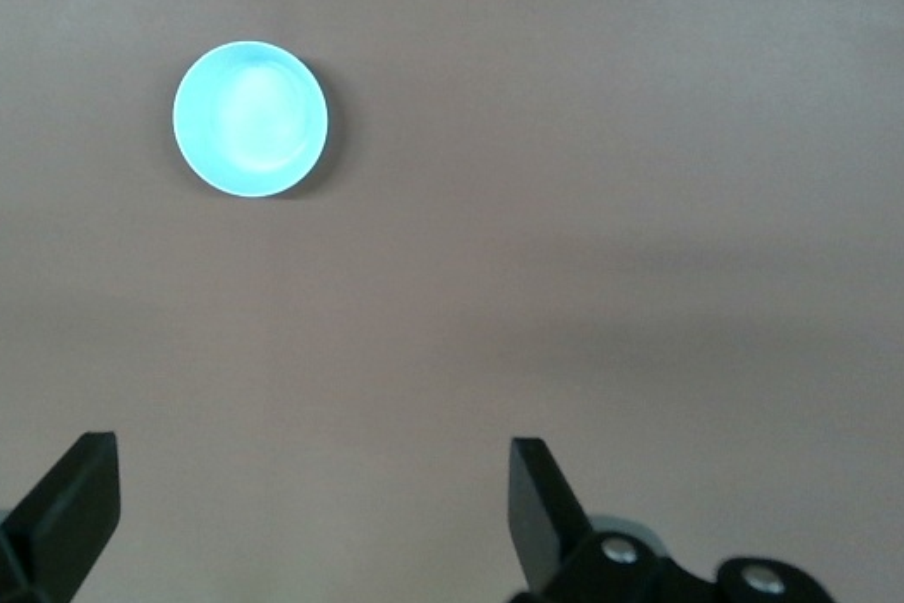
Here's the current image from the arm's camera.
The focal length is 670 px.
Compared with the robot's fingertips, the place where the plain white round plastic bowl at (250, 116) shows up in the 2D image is higher.
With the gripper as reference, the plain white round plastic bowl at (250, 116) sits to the left.
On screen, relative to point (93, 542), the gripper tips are higher.
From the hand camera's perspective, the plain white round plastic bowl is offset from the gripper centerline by 91 mm up.
